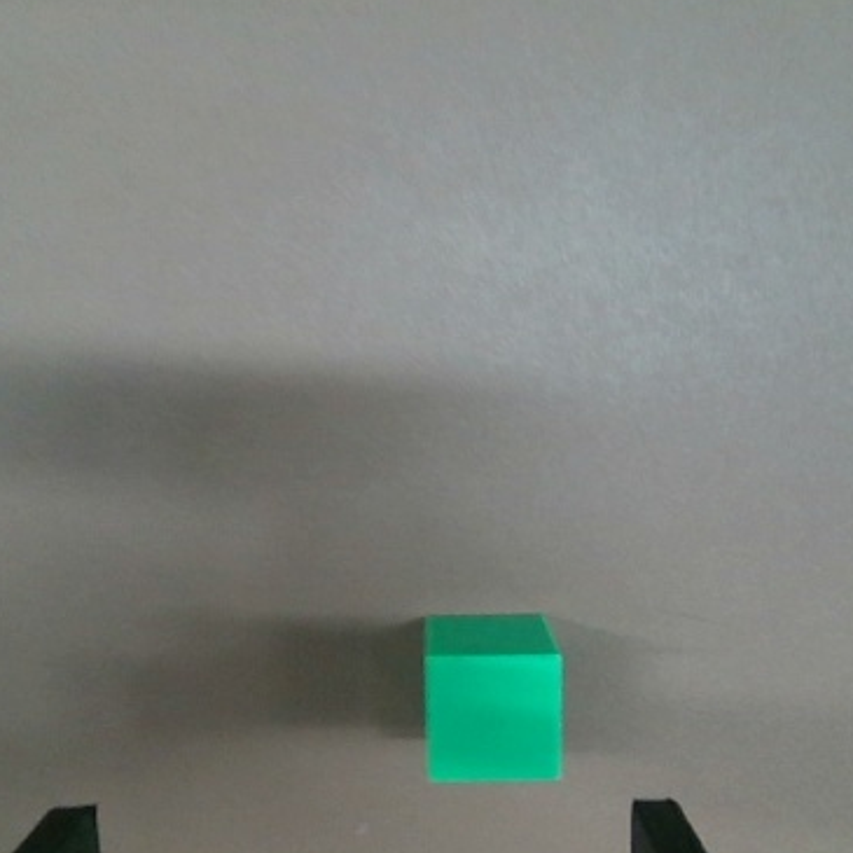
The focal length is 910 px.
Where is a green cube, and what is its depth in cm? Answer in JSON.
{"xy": [496, 674], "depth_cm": 22.1}
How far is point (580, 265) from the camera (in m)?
0.237
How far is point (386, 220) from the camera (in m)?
0.235
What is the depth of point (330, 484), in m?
0.248
